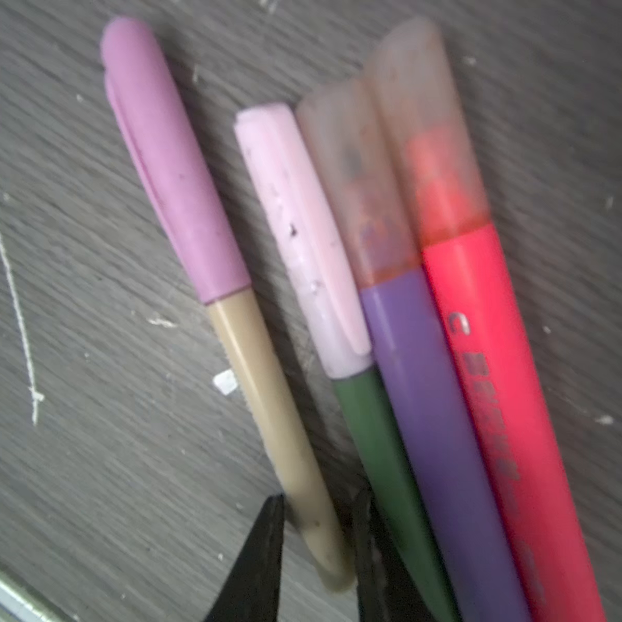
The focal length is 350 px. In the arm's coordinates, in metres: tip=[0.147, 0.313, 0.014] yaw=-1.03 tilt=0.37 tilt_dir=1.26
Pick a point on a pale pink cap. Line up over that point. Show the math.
Pale pink cap: at (278, 160)
Spot straight below the gripper: (316, 513)
Error right in the picture ≈ -0.005 m
Error up in the picture ≈ 0.082 m
Picture right, in the arm's axes = (cos(yaw), sin(yaw)) = (cos(-1.03), sin(-1.03)) = (0.515, -0.857)
Picture up, in the arm's axes = (-sin(yaw), cos(yaw)) = (0.857, 0.515)
Move = error right × picture right + error up × picture up = -0.005 × (0.515, -0.857) + 0.082 × (0.857, 0.515) = (0.068, 0.047) m
New position = tip + move = (0.147, 0.313) + (0.068, 0.047) = (0.215, 0.360) m
Length of the move = √(0.068² + 0.047²) = 0.083 m
Lined up already (within 0.02 m)? 0.083 ≥ 0.02, so no
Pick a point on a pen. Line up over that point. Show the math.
Pen: at (416, 98)
Spot straight below the gripper: (316, 513)
Error right in the picture ≈ 0.021 m
Error up in the picture ≈ 0.092 m
Picture right, in the arm's axes = (cos(yaw), sin(yaw)) = (cos(-1.03), sin(-1.03)) = (0.515, -0.857)
Picture up, in the arm's axes = (-sin(yaw), cos(yaw)) = (0.857, 0.515)
Move = error right × picture right + error up × picture up = 0.021 × (0.515, -0.857) + 0.092 × (0.857, 0.515) = (0.090, 0.029) m
New position = tip + move = (0.147, 0.313) + (0.090, 0.029) = (0.237, 0.342) m
Length of the move = √(0.090² + 0.029²) = 0.095 m
Lined up already (within 0.02 m)? 0.095 ≥ 0.02, so no
